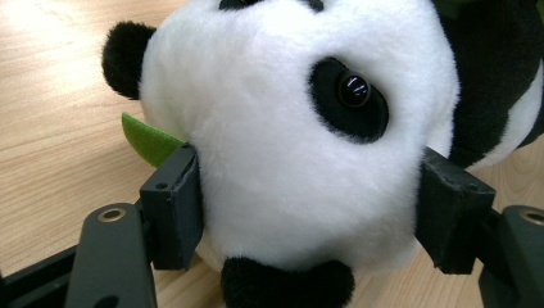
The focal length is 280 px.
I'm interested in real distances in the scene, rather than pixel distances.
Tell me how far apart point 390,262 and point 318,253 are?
26mm

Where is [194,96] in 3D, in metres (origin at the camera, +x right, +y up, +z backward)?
(-0.026, 0.019, -0.094)

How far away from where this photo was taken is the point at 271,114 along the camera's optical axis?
81 millimetres

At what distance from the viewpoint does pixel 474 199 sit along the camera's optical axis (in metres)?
0.06

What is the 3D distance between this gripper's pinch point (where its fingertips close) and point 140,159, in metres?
0.09

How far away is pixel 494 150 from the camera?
0.375 feet

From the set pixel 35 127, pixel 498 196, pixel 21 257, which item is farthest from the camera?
pixel 498 196

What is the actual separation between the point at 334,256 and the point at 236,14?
81mm

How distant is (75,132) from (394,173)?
155mm

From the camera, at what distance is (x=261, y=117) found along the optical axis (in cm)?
8.1

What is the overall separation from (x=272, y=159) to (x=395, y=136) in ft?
0.13

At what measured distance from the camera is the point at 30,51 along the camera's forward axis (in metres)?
0.17

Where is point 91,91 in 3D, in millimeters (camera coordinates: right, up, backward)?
(-107, 37, -164)

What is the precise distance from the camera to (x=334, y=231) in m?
0.08

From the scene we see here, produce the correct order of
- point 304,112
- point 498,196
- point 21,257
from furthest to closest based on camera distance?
1. point 498,196
2. point 21,257
3. point 304,112

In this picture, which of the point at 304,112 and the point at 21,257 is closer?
the point at 304,112

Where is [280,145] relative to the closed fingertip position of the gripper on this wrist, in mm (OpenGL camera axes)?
(-7, 4, 31)

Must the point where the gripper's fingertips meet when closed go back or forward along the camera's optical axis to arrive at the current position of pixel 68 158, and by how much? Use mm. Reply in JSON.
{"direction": "forward", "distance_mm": 25}

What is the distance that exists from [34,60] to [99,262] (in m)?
0.18

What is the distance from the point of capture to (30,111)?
0.478 ft

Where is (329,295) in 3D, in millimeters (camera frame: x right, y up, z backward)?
(17, -43, -84)

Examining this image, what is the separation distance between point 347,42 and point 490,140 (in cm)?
7.6

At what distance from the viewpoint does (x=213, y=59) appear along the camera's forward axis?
3.46 inches

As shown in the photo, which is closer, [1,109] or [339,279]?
[339,279]

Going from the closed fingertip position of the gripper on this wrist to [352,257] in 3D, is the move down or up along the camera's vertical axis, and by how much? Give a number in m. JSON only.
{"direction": "down", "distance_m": 0.031}

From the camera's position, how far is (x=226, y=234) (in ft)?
0.28
